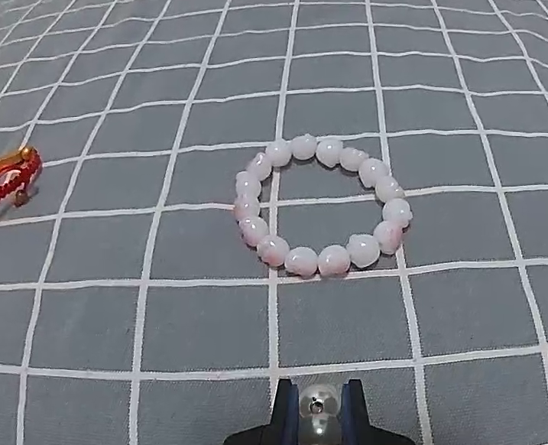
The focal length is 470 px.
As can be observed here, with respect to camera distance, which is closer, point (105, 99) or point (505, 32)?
point (105, 99)

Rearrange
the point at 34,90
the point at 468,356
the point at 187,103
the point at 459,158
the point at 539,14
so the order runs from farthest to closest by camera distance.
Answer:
1. the point at 539,14
2. the point at 34,90
3. the point at 187,103
4. the point at 459,158
5. the point at 468,356

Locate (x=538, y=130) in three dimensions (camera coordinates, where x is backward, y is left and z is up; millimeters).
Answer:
(-208, -131, 50)

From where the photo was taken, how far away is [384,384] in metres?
0.144

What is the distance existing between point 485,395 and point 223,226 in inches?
4.62

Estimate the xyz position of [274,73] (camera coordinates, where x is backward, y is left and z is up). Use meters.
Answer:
(-0.250, 0.001, 0.082)

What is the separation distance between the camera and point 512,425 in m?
0.131

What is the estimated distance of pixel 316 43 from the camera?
0.267m

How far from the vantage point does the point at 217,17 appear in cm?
30.0

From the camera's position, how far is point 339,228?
0.601ft

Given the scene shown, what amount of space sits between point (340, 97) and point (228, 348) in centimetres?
13.9

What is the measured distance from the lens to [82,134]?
9.27 inches

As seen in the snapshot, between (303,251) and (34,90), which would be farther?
(34,90)

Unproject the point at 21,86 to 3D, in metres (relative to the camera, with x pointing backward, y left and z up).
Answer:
(-0.277, 0.171, 0.095)

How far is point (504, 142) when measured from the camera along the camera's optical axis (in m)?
0.204

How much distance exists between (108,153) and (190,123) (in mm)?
44

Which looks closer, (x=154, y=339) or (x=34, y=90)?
(x=154, y=339)

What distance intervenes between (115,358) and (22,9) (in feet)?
1.229

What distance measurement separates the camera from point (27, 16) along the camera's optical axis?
35.2cm

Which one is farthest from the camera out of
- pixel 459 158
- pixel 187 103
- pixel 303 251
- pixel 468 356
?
pixel 187 103

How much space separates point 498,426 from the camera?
13.2 centimetres

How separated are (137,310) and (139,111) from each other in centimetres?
11.9

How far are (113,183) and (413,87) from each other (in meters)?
0.158
